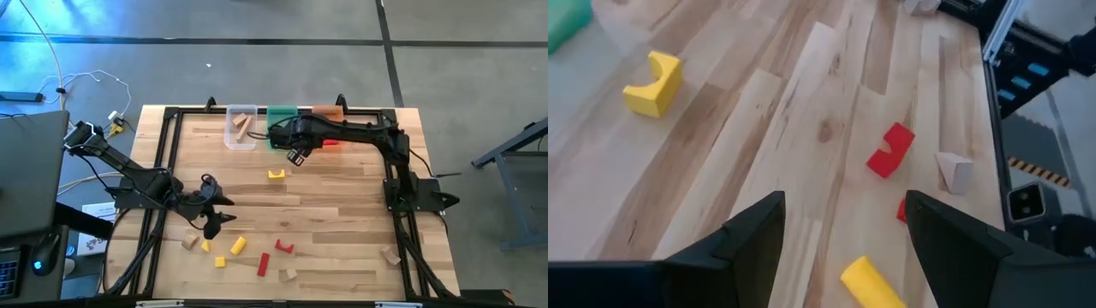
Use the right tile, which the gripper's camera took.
According to the wrist camera, the yellow cylinder at (872, 285) sits relative to the claw's center line at 5.1in down.
To center on the yellow cylinder at (872, 285), the arm must translate right.
